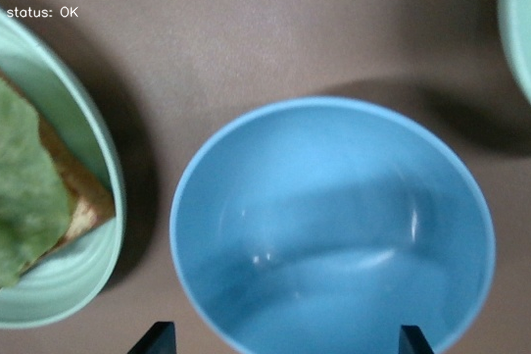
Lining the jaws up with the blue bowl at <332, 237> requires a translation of 22 mm to the right and 38 mm up.
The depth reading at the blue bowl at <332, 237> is 209 mm.
